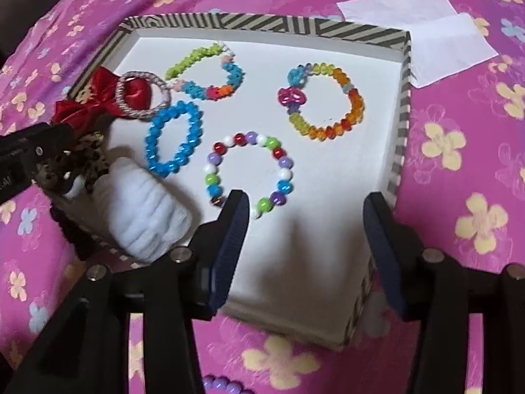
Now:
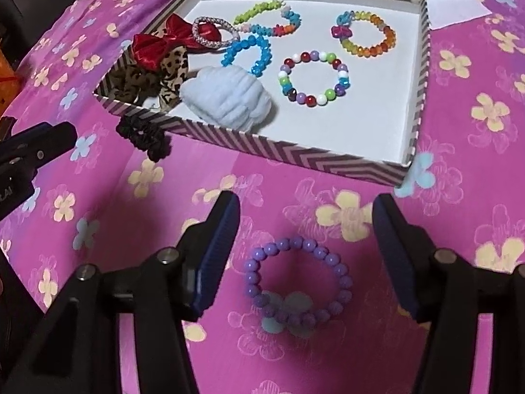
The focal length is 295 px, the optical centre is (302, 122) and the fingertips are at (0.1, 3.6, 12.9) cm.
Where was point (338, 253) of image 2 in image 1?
out of view
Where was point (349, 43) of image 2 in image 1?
[299, 117]
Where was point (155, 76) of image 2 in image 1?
[77, 156]
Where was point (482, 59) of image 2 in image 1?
[481, 134]
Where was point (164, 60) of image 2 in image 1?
[82, 140]
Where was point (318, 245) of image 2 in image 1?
[243, 389]
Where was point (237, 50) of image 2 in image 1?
[165, 120]
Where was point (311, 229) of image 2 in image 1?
[237, 371]
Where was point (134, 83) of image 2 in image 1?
[57, 164]
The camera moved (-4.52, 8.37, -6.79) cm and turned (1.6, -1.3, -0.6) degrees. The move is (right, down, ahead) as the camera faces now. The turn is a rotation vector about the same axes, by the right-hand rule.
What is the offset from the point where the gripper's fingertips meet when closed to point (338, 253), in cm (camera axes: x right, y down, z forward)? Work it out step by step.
In image 1: out of view, so can't triangulate
Estimated depth ≈ 18.4 cm
Right of the camera ≈ 2.4 cm
Down from the camera ≈ 8.8 cm
Offset = (right, down, depth) - fingertips = (2.4, 8.8, 18.4) - (0.1, 3.6, 12.9) = (2.3, 5.2, 5.5) cm
Between the fingers? no
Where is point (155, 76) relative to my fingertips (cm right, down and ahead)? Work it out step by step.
In image 1: (77, 156)
Lens distortion: too large to triangulate
Estimated depth ≈ 28.3 cm
Right of the camera ≈ -15.7 cm
Down from the camera ≈ -4.9 cm
Offset = (right, down, depth) - fingertips = (-15.7, -4.9, 28.3) - (0.1, 3.6, 12.9) = (-15.8, -8.5, 15.4) cm
Between the fingers? no
